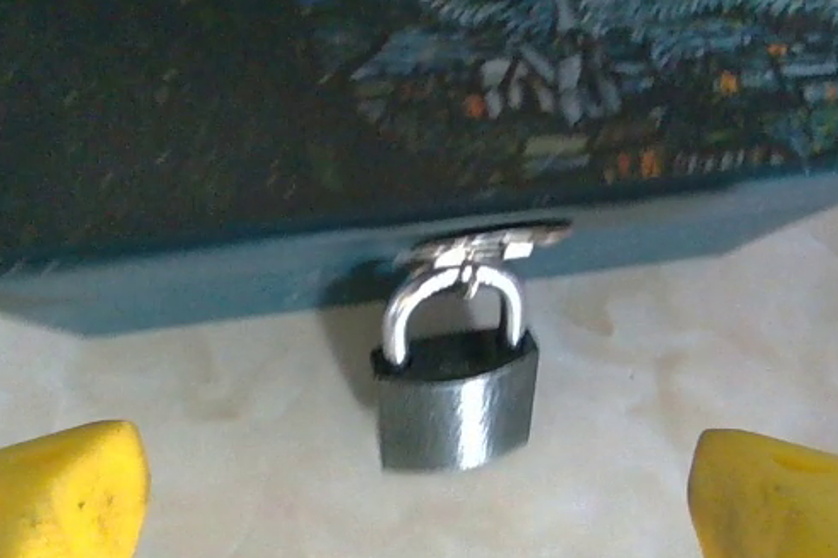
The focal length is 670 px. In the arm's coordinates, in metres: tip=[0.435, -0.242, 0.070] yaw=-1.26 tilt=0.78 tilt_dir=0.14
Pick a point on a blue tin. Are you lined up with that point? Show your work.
Blue tin: at (390, 24)
Going straight down, the gripper lands at: (385, 452)
Error right in the picture: about -0.008 m
Error up in the picture: about 0.055 m
Picture right, in the arm's axes = (cos(yaw), sin(yaw)) = (cos(-1.26), sin(-1.26)) = (0.306, -0.952)
Picture up, in the arm's axes = (-sin(yaw), cos(yaw)) = (0.952, 0.306)
Move = error right * picture right + error up * picture up = -0.008 * (0.306, -0.952) + 0.055 * (0.952, 0.306) = (0.050, 0.024) m
Target = tip + move = (0.435, -0.242) + (0.050, 0.024) = (0.485, -0.218) m
Distance to move = sqrt(0.050^2 + 0.024^2) = 0.055 m
Lined up (within 0.02 m)? 0.055 >= 0.02, so no
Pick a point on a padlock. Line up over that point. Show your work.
Padlock: at (457, 400)
Going straight down, the gripper lands at: (385, 452)
Error right in the picture: about 0.012 m
Error up in the picture: about 0.010 m
Picture right, in the arm's axes = (cos(yaw), sin(yaw)) = (cos(-1.26), sin(-1.26)) = (0.306, -0.952)
Picture up, in the arm's axes = (-sin(yaw), cos(yaw)) = (0.952, 0.306)
Move = error right * picture right + error up * picture up = 0.012 * (0.306, -0.952) + 0.010 * (0.952, 0.306) = (0.013, -0.008) m
Target = tip + move = (0.435, -0.242) + (0.013, -0.008) = (0.448, -0.250) m
Distance to move = sqrt(0.013^2 + (-0.008)^2) = 0.015 m
Lined up already (within 0.02 m)? 0.015 < 0.02, so yes
